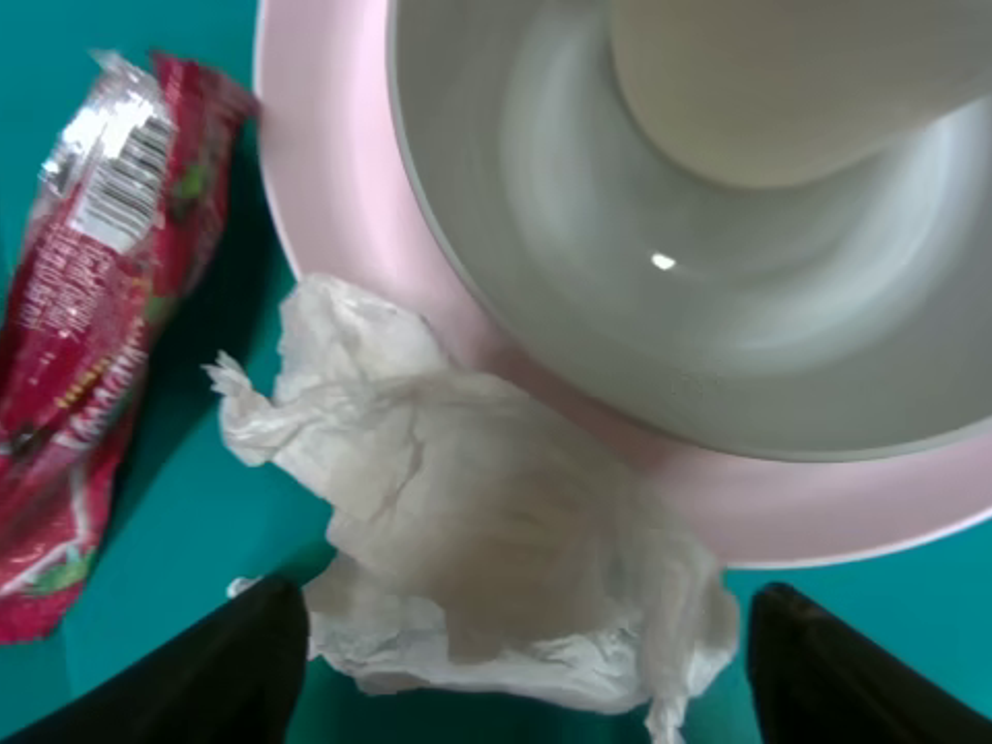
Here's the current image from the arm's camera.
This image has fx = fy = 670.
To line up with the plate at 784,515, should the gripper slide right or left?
Right.
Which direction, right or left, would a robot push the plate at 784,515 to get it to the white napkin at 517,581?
Left.
